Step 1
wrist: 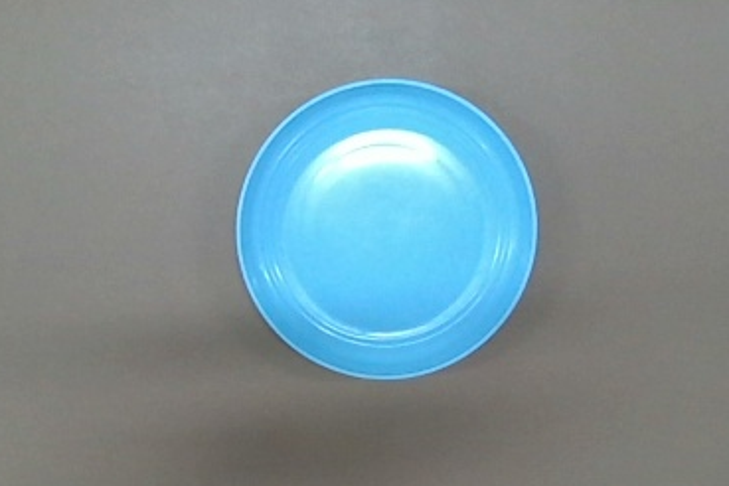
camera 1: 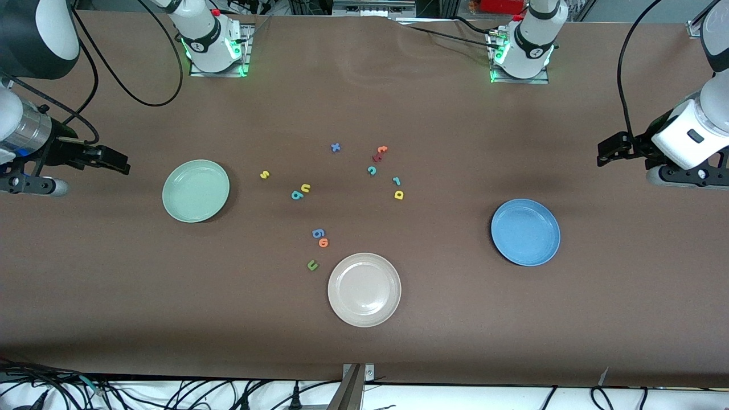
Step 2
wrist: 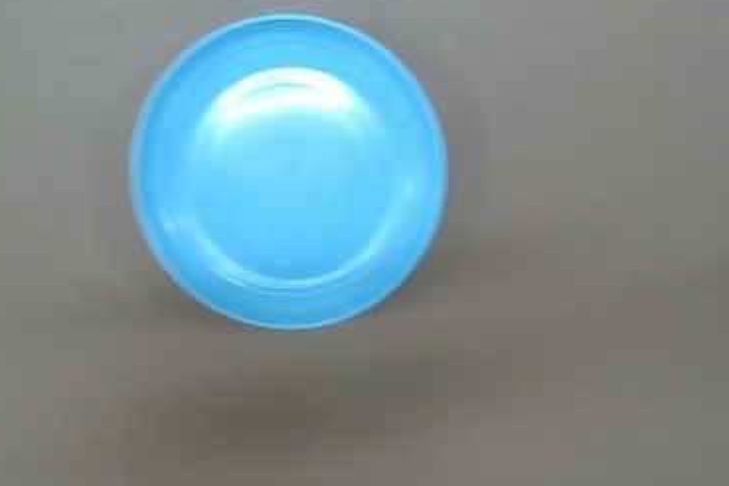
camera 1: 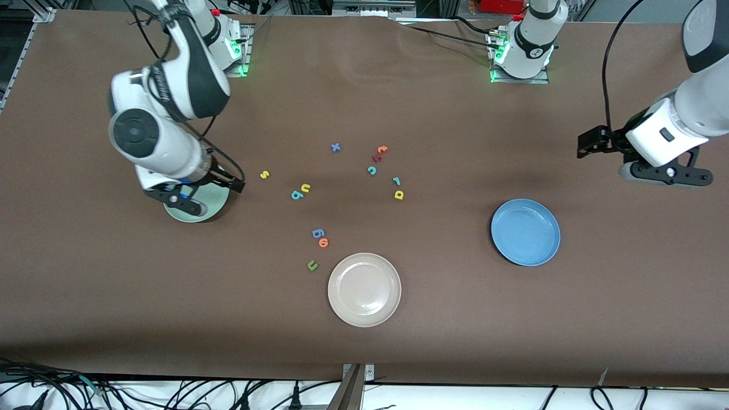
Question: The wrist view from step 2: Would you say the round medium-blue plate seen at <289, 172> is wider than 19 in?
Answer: No

